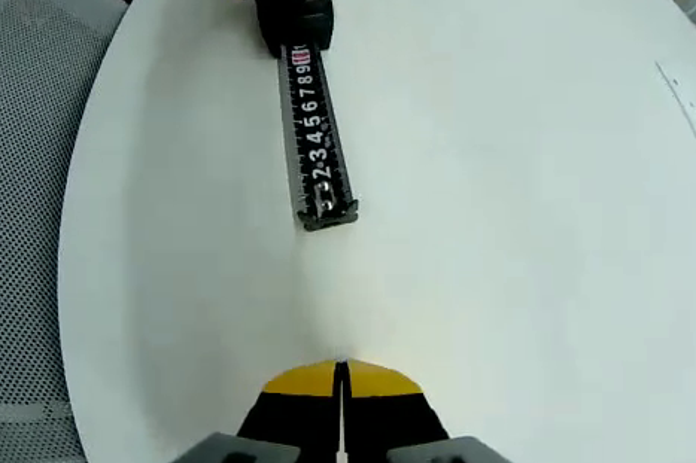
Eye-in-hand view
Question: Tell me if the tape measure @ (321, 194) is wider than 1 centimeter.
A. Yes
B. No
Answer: A

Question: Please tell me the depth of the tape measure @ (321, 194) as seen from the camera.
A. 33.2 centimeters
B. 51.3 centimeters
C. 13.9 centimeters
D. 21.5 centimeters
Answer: C

